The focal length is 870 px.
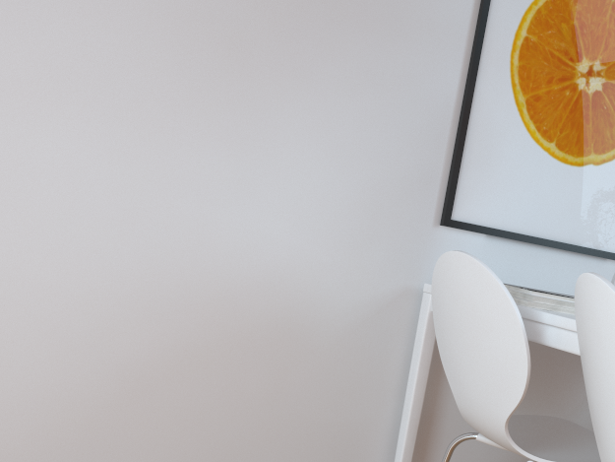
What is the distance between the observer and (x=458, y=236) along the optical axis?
2413 millimetres

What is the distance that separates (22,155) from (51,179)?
0.08m

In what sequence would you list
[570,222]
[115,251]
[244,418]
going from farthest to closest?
[570,222], [244,418], [115,251]

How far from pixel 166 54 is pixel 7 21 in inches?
14.1

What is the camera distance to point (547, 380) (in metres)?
2.57

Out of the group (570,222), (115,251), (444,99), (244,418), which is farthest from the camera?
(570,222)

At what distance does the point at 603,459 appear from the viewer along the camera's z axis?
5.20 ft

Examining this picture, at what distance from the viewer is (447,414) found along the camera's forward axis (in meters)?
2.44

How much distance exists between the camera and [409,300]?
237 cm

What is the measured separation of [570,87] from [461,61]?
372mm

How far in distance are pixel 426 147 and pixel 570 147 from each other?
0.48 metres

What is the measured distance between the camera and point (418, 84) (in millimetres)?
2329

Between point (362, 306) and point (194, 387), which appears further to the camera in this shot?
point (362, 306)

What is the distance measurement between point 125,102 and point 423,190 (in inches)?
32.6

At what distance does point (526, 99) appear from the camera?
8.06ft

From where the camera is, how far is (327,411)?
229 cm

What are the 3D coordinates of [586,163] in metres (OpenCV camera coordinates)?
(0.82, -0.20, 2.56)

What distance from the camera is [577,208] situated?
2.55m

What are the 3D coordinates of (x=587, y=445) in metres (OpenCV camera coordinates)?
(0.70, 0.53, 2.16)

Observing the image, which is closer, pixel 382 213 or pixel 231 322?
pixel 231 322

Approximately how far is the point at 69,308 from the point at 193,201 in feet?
1.25

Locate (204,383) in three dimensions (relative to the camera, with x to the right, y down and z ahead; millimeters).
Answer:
(-254, 376, 2156)

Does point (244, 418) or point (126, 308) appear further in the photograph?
point (244, 418)
